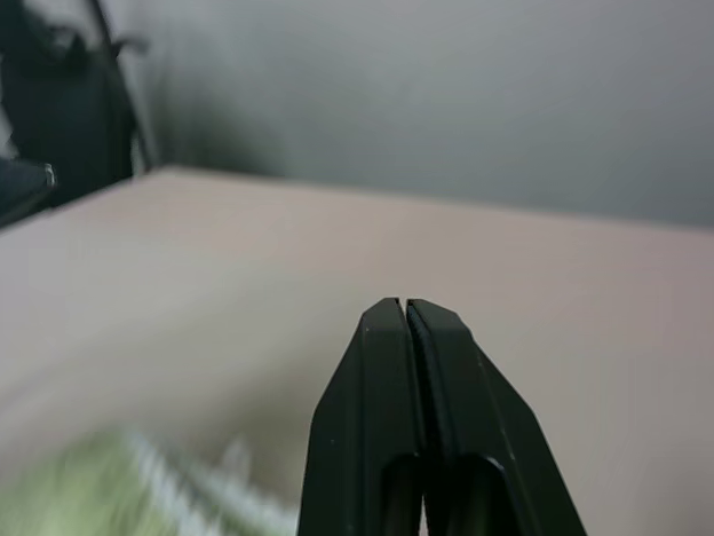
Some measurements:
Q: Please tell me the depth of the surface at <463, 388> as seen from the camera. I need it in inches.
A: 2.6 in.
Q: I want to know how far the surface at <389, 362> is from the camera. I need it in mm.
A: 70 mm.
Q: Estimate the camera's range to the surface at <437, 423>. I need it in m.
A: 0.062 m.
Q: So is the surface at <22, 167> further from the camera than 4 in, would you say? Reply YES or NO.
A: YES.
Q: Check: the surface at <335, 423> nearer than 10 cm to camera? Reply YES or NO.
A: YES.
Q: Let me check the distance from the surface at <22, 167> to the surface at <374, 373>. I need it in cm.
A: 15.1 cm.
